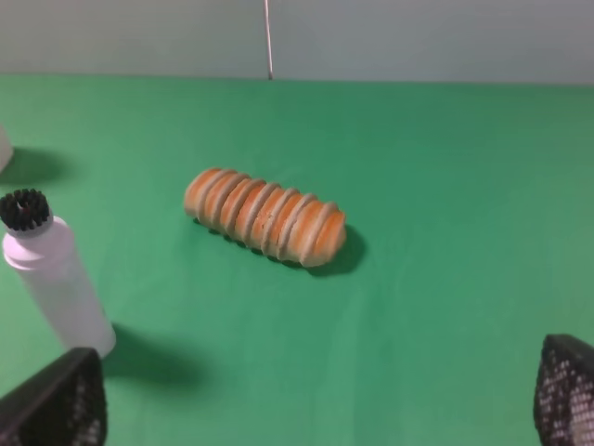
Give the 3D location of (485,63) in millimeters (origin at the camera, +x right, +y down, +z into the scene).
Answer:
(221, -190, 654)

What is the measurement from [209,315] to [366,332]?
124 mm

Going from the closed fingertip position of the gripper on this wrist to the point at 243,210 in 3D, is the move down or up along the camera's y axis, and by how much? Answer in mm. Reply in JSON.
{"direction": "up", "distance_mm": 45}

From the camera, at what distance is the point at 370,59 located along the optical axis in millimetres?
658

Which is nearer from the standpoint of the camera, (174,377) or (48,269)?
(48,269)

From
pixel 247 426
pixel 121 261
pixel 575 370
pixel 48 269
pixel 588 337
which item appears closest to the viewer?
pixel 575 370

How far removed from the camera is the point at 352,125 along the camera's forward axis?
0.622m

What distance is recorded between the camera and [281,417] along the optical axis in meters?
0.386

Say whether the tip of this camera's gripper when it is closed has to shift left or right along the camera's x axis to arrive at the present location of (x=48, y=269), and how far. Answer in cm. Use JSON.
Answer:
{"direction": "left", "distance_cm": 15.1}

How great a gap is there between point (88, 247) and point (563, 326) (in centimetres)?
39.9

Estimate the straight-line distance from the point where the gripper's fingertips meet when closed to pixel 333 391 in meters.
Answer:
0.292

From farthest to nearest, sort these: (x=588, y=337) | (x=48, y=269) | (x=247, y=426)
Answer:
(x=588, y=337) → (x=247, y=426) → (x=48, y=269)

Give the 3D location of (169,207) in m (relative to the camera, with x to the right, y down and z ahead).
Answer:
(-0.120, -0.019, 0.534)

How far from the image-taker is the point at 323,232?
0.461m

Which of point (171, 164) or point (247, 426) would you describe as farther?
point (171, 164)

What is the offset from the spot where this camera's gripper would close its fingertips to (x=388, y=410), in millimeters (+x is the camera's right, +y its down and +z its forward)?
(60, 95, 268)

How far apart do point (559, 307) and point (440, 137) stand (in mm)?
230

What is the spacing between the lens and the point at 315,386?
40.1 centimetres

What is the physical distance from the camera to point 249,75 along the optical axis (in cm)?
68.0

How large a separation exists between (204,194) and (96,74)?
1.023 ft

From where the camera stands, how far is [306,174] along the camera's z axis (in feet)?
1.853

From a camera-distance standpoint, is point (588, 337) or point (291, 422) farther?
point (588, 337)

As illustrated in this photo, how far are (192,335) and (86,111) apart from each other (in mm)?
344

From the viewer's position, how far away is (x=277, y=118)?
63.4cm

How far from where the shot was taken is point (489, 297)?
1.484 feet

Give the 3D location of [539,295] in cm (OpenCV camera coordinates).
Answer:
(19.6, 5.5, 45.2)

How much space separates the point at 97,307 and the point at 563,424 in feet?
1.121
